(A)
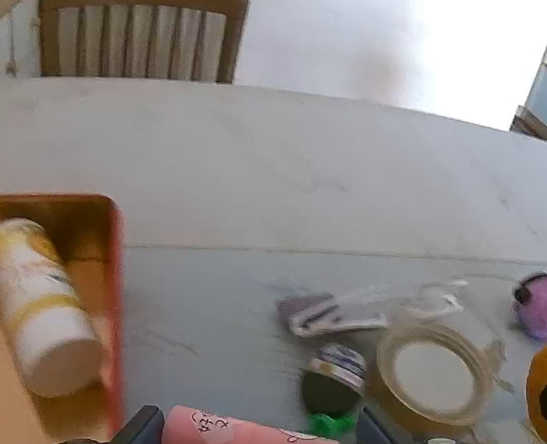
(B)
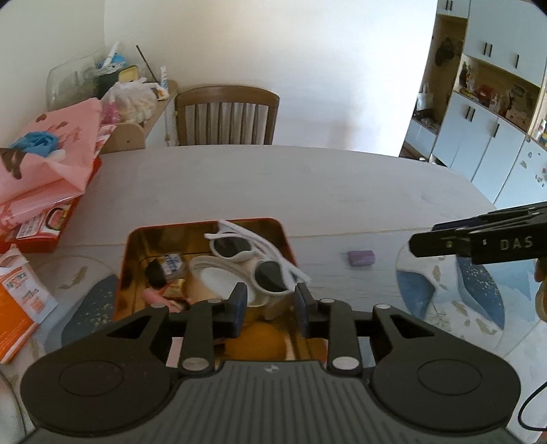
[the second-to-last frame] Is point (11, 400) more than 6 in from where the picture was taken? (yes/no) Yes
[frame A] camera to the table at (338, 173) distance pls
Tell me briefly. Maybe 19.7 in.
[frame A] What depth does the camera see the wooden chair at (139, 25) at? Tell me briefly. I'd say 43.5 in.
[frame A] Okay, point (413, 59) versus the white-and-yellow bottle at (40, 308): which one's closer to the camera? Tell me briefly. The white-and-yellow bottle at (40, 308) is the nearer one.
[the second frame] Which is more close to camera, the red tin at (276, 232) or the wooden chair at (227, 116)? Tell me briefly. The red tin is the nearer one.
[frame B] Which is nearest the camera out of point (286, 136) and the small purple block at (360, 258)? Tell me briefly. The small purple block at (360, 258), it seems.
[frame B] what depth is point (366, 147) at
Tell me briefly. That's 53.6 in.
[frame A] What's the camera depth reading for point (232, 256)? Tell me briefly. Depth: 14.9 in.
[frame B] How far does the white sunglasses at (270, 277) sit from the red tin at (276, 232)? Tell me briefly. Roughly 3.2 in.
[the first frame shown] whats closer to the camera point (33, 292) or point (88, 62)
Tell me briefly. Closer: point (33, 292)
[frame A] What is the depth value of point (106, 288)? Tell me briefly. I'd estimate 12.6 in.
